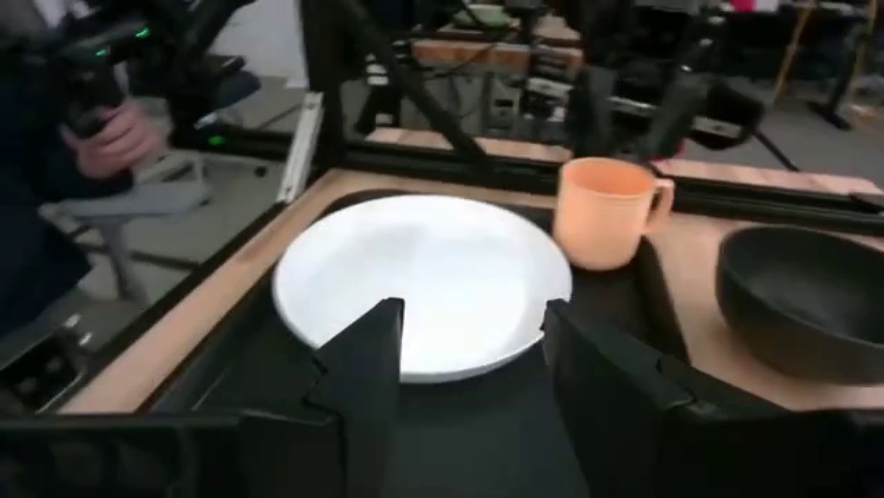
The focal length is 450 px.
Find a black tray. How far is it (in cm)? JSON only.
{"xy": [479, 440], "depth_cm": 28.8}
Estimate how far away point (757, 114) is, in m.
0.34
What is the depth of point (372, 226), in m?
0.47
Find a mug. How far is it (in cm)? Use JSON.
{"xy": [602, 219], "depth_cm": 40.3}
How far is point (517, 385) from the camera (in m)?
0.33
